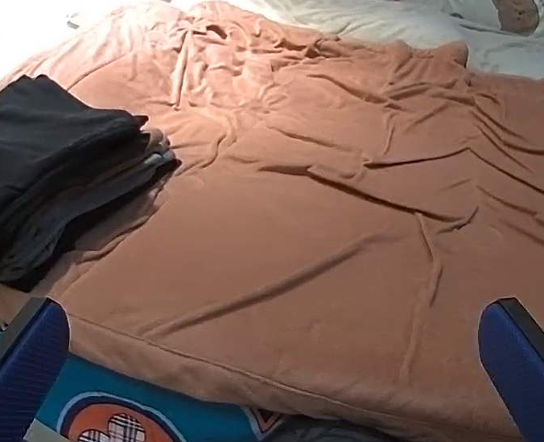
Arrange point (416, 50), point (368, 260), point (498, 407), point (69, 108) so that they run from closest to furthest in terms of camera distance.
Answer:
point (498, 407) < point (368, 260) < point (69, 108) < point (416, 50)

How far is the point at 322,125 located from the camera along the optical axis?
0.838 meters

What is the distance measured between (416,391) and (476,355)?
0.068 meters

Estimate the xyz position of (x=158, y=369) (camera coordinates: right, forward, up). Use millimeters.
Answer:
(-92, 388, -124)

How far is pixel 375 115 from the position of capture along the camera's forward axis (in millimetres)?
878

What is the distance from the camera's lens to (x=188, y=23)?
1.041 meters

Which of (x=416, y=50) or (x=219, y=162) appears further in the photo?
(x=416, y=50)

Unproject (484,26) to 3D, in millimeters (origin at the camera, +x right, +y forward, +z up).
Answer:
(837, 1695, 738)

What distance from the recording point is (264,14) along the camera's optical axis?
1.323 meters

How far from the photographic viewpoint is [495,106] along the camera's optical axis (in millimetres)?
897

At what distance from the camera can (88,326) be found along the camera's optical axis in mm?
406

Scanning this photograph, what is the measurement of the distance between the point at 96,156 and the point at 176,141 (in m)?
0.278

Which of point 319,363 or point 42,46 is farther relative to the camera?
point 42,46

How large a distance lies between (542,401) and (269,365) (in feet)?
1.055

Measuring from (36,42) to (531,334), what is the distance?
101.8 centimetres

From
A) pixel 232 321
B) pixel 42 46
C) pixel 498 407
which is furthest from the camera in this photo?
pixel 42 46

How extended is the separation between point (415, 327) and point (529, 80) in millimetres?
973

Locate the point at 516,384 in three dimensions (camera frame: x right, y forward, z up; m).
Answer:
(0.051, 0.092, -0.036)

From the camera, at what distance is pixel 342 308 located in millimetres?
445

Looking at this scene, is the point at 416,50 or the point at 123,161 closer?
the point at 123,161

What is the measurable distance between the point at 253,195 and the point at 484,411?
0.383m

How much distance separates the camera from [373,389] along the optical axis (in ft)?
1.216

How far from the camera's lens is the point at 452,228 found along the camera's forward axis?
56.6cm
